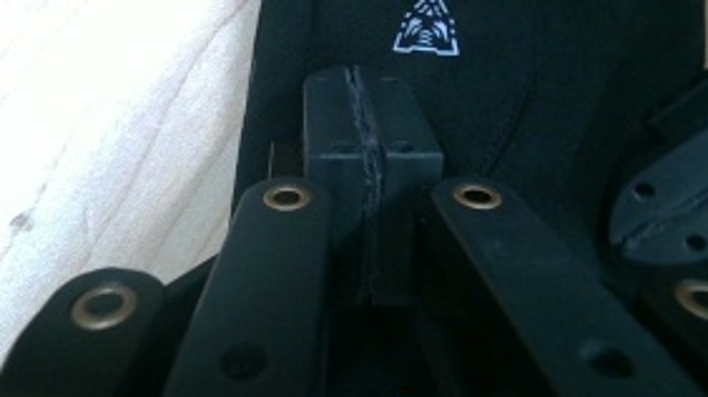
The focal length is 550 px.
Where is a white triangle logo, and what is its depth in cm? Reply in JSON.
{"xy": [428, 26], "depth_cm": 11.7}
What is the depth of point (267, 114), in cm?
10.5
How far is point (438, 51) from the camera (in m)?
0.115
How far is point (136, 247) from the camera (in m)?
0.106
